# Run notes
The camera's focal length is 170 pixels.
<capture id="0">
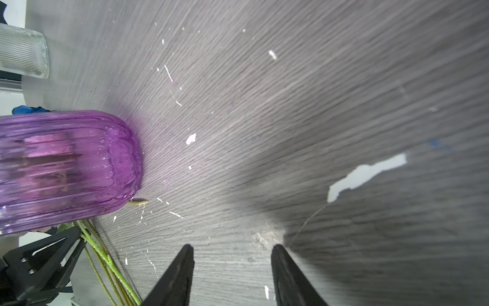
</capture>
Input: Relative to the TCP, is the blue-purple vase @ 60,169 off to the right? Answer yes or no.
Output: No
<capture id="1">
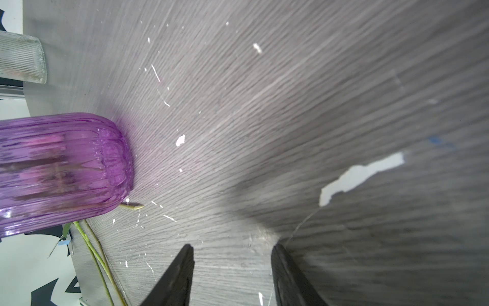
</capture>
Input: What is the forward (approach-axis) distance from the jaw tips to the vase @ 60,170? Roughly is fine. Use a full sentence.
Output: In the pointing direction, the distance still to close between the jaws and the vase @ 60,170 is 0.06 m.
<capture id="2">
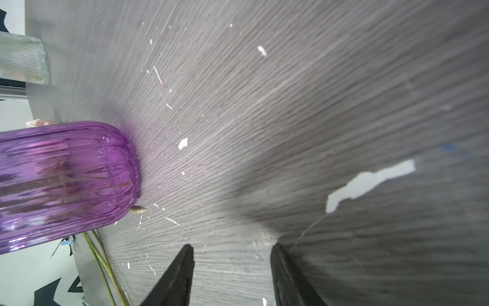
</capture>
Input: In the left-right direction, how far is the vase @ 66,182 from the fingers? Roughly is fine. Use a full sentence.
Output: To be in line with the vase @ 66,182, the fingertips should slide 0.13 m left.
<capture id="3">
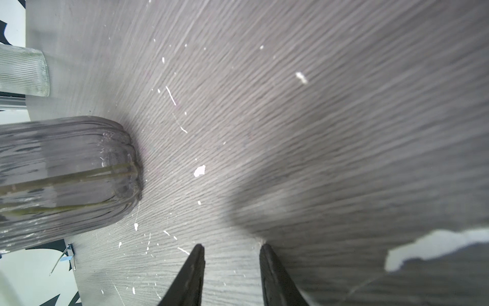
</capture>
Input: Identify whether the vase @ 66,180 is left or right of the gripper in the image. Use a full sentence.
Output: With the gripper as reference, the vase @ 66,180 sits to the left.
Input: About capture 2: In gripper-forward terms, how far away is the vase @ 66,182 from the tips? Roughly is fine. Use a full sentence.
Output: Counting only the direction the gripper points, the vase @ 66,182 is ahead of the jaw tips by 0.05 m.
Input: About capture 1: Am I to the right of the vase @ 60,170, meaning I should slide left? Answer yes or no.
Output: Yes
